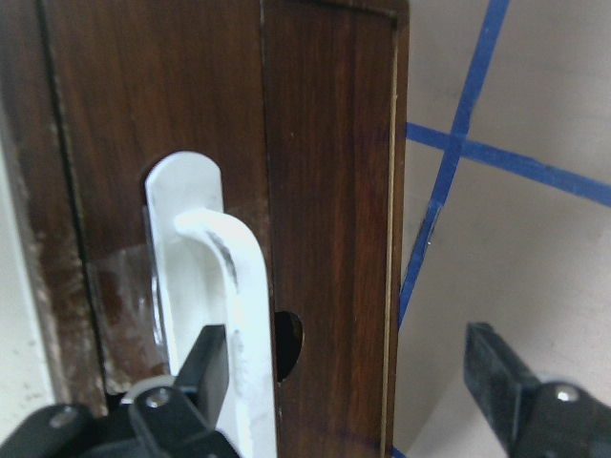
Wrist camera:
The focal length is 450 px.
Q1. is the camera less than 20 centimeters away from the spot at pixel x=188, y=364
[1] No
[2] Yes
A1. 2

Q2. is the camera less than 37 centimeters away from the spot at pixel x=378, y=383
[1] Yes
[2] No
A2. 1

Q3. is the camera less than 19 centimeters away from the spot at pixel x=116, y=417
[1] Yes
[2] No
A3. 1

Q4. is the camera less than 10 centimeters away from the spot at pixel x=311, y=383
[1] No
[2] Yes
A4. 1

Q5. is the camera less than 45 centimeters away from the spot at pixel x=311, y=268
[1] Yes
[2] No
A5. 1

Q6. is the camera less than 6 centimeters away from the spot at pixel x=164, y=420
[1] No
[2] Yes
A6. 1

